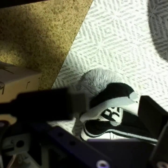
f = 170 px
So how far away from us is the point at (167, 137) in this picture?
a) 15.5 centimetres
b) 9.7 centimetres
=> b
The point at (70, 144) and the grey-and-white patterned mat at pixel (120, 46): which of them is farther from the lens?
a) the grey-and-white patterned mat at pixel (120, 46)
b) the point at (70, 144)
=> a
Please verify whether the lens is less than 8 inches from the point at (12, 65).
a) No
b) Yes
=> a
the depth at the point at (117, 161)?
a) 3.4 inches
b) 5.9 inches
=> a
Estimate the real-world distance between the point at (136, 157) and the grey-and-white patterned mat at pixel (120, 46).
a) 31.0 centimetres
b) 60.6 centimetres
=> a
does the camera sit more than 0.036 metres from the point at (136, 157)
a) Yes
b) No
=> a
